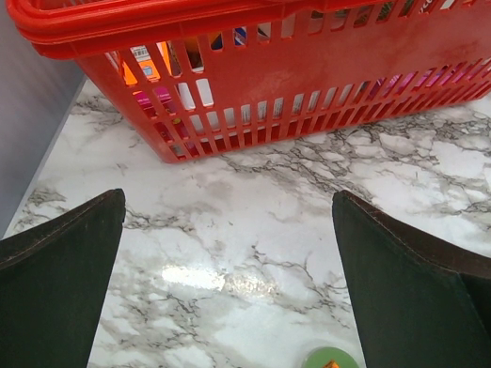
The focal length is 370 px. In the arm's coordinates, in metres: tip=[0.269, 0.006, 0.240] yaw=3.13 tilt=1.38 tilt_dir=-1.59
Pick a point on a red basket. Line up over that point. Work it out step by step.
Red basket: pixel (344, 64)
Where the gripper would land: (237, 288)
Error right in the image ≈ 0.085 m
Error up in the image ≈ 0.141 m
Image right, in the arm's axes = (cos(yaw), sin(yaw)) = (cos(3.13), sin(3.13)) = (-1.000, 0.012)
Image up, in the arm's axes = (-sin(yaw), cos(yaw)) = (-0.012, -1.000)
Move = error right × image right + error up × image up = 0.085 × (-1.000, 0.012) + 0.141 × (-0.012, -1.000) = (-0.087, -0.140) m
Target = tip + move = (0.269, 0.006) + (-0.087, -0.140) = (0.182, -0.134) m
Distance to move = √((-0.087)² + (-0.140)²) = 0.165 m
Lined up before the move (within 0.02 m)? 0.165 ≥ 0.02, so no
